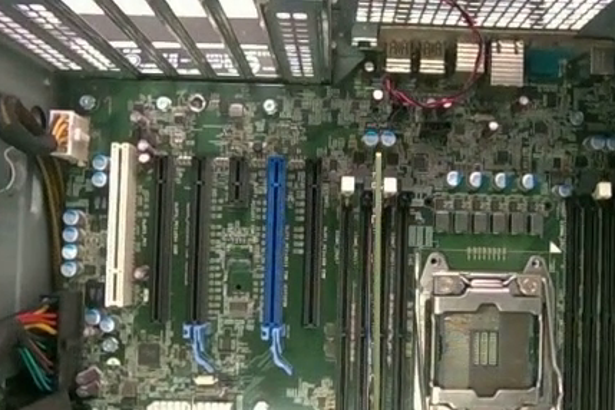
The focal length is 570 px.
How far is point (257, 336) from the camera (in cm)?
30.6
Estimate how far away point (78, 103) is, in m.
0.308
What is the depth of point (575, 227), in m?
0.308
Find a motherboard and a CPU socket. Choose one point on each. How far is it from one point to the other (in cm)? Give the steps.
Motherboard: pixel (308, 261), depth: about 30.7 cm
CPU socket: pixel (486, 363), depth: about 30.6 cm
Offset across the image: about 11.1 cm
Depth offset = 30.7 - 30.6 = 0.1 cm
Total distance = sqrt(offset across the image^2 + depth offset^2) = sqrt(11.1^2 + 0.1^2) = 11.1 cm
